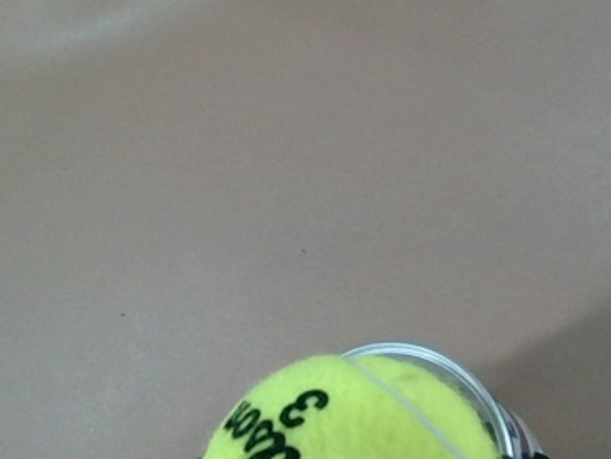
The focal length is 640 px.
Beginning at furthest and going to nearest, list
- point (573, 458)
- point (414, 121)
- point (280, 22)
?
point (280, 22) → point (414, 121) → point (573, 458)

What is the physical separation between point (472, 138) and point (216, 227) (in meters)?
0.178

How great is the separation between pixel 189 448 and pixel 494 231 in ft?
0.812

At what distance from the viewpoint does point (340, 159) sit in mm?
411

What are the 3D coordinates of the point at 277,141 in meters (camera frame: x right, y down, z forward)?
(-0.017, -0.057, 0.426)

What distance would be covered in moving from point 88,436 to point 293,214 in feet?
0.709

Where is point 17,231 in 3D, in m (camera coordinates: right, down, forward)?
(-0.206, 0.002, 0.495)

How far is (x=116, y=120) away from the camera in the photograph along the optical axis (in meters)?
0.470

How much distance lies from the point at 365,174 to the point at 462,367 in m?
0.133

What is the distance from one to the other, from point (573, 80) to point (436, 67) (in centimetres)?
8.3

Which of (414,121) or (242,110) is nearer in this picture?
(414,121)

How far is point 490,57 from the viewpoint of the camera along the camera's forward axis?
380 mm

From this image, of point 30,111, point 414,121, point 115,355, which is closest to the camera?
point 414,121

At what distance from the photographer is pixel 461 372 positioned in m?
0.362

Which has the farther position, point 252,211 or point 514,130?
point 252,211

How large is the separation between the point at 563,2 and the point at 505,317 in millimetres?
191

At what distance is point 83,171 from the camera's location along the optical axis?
0.477 meters

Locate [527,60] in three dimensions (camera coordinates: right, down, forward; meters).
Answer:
(0.133, -0.102, 0.373)

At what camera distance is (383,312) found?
395 millimetres

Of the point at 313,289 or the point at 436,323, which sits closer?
the point at 436,323

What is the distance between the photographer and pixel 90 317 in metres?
0.471

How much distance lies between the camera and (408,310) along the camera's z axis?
38.9 centimetres

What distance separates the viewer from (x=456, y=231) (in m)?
0.382
